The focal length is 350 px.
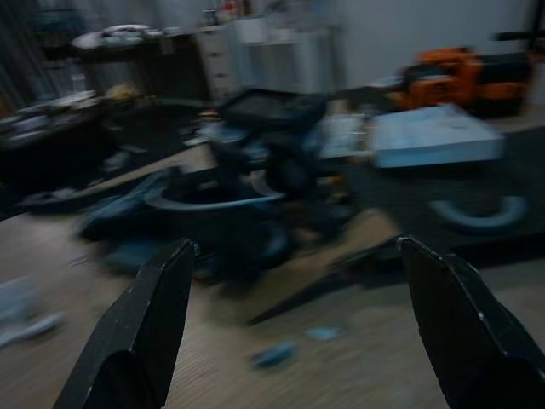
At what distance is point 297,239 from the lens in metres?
0.341

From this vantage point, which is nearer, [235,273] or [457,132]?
[235,273]

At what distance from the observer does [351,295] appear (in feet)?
0.994

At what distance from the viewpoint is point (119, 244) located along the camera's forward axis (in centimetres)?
38.0

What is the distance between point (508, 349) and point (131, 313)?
0.242 ft

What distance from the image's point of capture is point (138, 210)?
37.7 centimetres

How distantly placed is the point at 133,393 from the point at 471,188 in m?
0.358

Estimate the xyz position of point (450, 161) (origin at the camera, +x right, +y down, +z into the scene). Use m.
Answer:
(0.180, -0.046, 0.355)

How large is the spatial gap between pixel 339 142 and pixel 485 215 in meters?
0.225

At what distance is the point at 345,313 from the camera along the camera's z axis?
28.8 centimetres

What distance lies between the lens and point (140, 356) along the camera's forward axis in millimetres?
66

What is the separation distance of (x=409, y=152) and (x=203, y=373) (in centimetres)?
28.8

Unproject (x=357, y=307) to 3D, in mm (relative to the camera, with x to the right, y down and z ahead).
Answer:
(69, 86, 291)

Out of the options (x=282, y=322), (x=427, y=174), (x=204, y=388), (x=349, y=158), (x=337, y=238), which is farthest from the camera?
(x=349, y=158)

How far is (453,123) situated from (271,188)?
249mm

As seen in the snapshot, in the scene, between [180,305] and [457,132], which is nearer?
[180,305]

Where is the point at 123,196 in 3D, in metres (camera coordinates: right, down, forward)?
(-0.194, -0.012, 0.434)

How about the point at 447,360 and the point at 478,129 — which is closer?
the point at 447,360

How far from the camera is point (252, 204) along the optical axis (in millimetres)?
291

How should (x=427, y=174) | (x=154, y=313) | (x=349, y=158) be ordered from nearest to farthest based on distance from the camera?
(x=154, y=313) < (x=427, y=174) < (x=349, y=158)

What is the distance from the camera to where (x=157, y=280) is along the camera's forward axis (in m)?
0.080

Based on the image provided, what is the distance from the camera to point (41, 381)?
27.3 cm

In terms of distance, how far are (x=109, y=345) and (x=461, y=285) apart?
75mm
